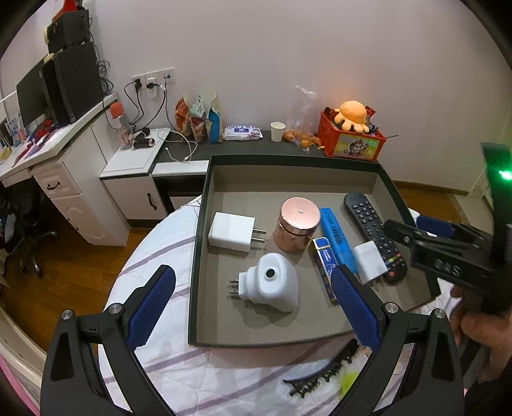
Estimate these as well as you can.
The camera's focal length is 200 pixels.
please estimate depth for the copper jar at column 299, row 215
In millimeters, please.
Approximately 206 mm.
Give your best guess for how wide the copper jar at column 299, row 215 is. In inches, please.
Approximately 1.6 in.
